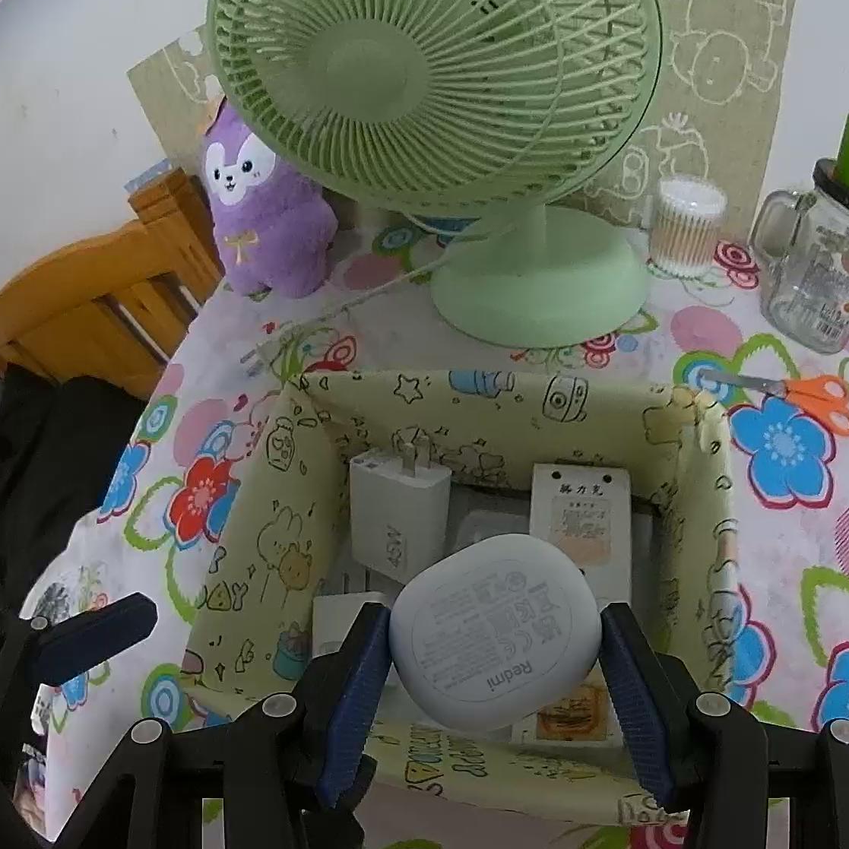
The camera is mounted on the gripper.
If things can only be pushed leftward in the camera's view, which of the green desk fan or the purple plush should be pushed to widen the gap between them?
the purple plush

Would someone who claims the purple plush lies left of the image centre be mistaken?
no

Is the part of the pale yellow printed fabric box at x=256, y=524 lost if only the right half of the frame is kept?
yes

